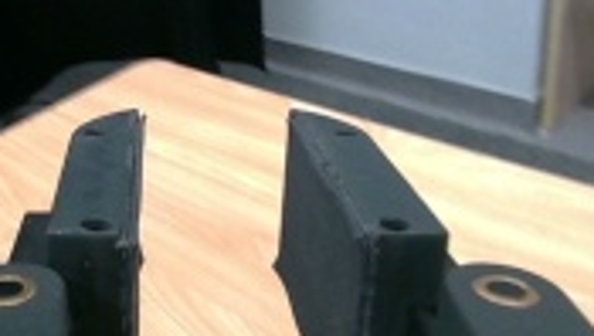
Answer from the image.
I need the depth offset of the spot at pixel (110, 25) relative to the spot at pixel (490, 320), please. Give it in m. Just the number. -> 1.67
Compare the depth of the spot at pixel (483, 32) and the spot at pixel (341, 174); which is closer to the camera? -> spot at pixel (341, 174)
how far away is the spot at pixel (28, 32) from the camera in this shot
Give it in m. Just the number. -> 1.56
At what distance from the camera does the spot at pixel (195, 56) appear? Give it in m. Just the number. -> 1.75
From the viewpoint of this shot, is the spot at pixel (205, 45) under 0.82 metres away? -> nope
How far is the spot at pixel (205, 45) located from the spot at pixel (341, 174)? Give it in m. Just the number. -> 1.71
